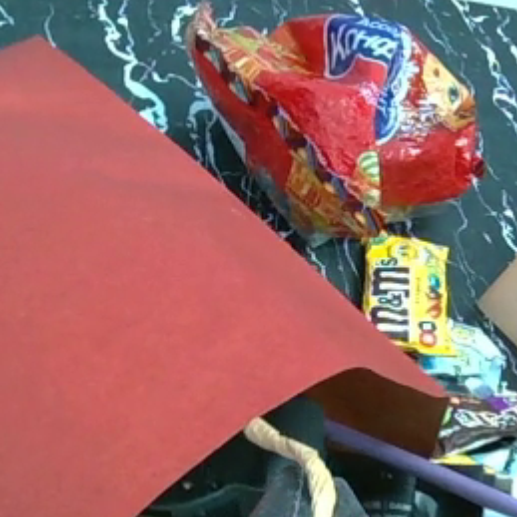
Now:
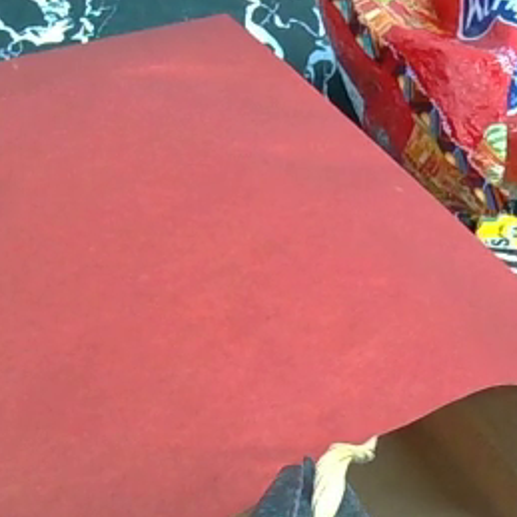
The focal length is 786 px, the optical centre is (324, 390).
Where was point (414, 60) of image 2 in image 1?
[284, 101]
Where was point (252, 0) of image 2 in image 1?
[129, 60]
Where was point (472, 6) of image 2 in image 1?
[334, 47]
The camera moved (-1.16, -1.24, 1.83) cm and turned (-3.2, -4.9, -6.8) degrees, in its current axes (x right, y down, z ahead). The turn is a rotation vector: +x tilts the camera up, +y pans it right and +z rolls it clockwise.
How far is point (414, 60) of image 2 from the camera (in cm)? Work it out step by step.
Same point in image 1: (284, 101)
Lens distortion: small
Corrected for the turn = (284, 101) rotated by (3.2, 4.9, 6.8) degrees = (389, 51)
Shift in x = 389 − 414 = -25 px
Pixels from centre = 389 − 324 = 65 px
Depth = (focal length × move right − pixels from centre × move ahead) ÷ shift = (786 × (-1.16) − 65 × 1.83) ÷ (-25) = (-911.76 − 118.95) ÷ (-25) = -1030.71 ÷ (-25) = 41.2 cm
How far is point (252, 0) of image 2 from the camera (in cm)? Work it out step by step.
Same point in image 1: (129, 60)
Lens distortion: small
Corrected for the turn = (129, 60) rotated by (3.2, 4.9, 6.8) degrees = (238, -5)
Shift in x = 238 − 252 = -14 px
Pixels from centre = 238 − 324 = -86 px
Depth = (focal length × move right − pixels from centre × move ahead) ÷ shift = (786 × (-1.16) − (-86) × 1.83) ÷ (-14) = (-911.76 − (-157.38)) ÷ (-14) = -754.38 ÷ (-14) = 53.9 cm
